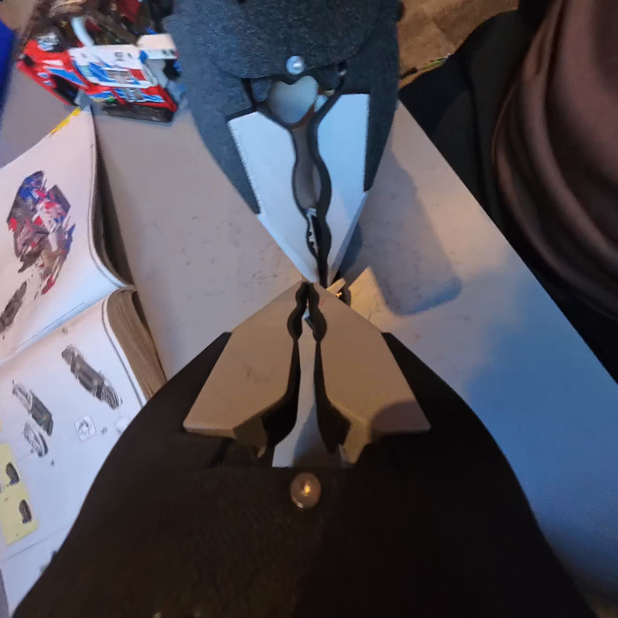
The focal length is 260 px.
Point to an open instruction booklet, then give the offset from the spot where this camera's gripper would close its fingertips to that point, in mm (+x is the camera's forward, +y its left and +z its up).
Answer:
[50, 334], offset (65, 216, -36)

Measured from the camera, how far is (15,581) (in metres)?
0.203

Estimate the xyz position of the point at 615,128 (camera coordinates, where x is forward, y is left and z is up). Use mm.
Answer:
(154, -182, 107)

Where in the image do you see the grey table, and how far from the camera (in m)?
(207, 234), 0.225 m

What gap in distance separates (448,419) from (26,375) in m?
0.301

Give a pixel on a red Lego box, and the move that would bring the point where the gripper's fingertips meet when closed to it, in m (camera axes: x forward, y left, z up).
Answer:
(100, 83), offset (0.106, 0.207, 0.209)

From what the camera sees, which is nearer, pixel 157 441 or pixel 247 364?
pixel 157 441

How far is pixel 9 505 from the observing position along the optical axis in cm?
21.0

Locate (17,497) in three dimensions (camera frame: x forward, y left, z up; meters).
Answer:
(0.208, 0.233, -0.151)

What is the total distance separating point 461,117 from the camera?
26.6cm

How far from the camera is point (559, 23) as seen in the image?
0.178 m

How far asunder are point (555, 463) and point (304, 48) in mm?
226

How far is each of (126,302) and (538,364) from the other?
293mm

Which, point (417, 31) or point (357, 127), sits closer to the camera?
point (357, 127)

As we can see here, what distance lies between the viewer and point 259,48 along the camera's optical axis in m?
0.098

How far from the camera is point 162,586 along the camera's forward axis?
0.039 metres

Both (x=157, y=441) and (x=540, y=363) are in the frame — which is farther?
(x=540, y=363)

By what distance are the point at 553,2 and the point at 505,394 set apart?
0.950ft

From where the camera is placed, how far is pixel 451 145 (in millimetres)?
270

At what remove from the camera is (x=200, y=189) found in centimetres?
23.6
